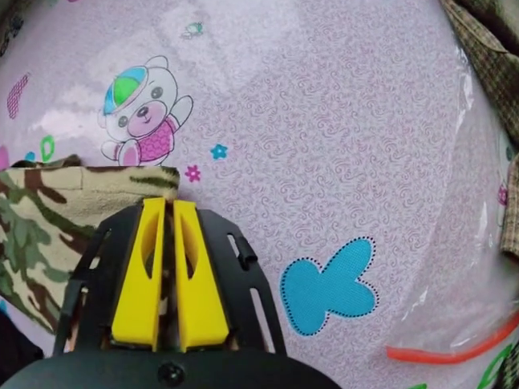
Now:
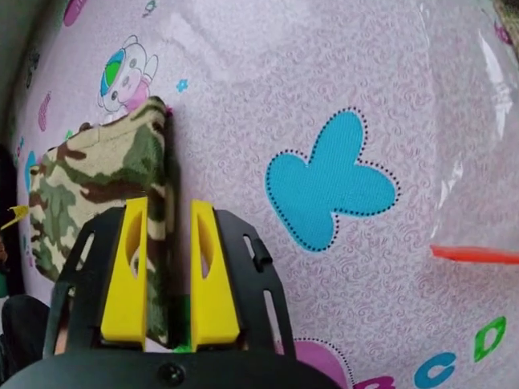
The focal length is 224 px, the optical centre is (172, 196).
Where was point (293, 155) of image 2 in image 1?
[311, 263]
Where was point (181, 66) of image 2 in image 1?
[222, 128]
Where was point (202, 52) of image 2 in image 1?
[251, 124]
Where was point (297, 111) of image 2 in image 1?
[327, 227]
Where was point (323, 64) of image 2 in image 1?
[363, 192]
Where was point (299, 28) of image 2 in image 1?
[356, 146]
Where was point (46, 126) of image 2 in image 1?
[18, 114]
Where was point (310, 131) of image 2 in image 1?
[332, 247]
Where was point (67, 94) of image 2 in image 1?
[54, 88]
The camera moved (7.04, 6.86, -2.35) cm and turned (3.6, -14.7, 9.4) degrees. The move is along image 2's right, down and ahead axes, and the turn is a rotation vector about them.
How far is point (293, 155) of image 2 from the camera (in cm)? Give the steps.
Match in image 1: (311, 263)
Lens distortion: too large to triangulate
Depth by eye ≈ 14.2 cm
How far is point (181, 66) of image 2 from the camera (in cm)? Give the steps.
Match in image 1: (222, 128)
Lens distortion: too large to triangulate
Depth by eye ≈ 19.6 cm
